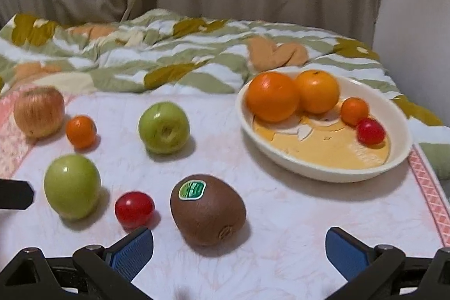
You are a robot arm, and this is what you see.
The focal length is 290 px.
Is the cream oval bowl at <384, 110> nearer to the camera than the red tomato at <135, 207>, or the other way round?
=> The red tomato.
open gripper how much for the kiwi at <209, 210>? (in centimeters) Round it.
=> 5 cm.
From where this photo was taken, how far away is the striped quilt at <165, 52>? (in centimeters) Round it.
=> 94 cm.
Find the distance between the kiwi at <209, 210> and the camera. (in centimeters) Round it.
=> 20 cm.
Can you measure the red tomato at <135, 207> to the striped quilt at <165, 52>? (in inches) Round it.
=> 34 in.
